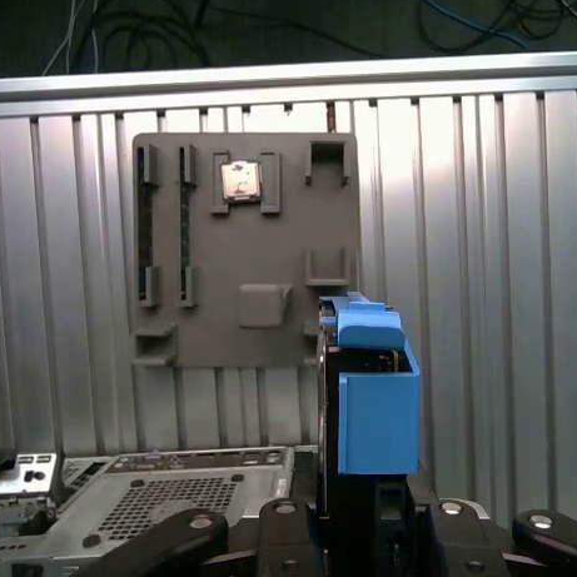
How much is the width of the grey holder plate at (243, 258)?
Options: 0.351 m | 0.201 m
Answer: 0.201 m
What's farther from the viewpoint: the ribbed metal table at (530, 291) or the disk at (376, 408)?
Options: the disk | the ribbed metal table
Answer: the ribbed metal table
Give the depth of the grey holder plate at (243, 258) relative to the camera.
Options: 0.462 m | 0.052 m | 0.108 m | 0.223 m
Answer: 0.462 m
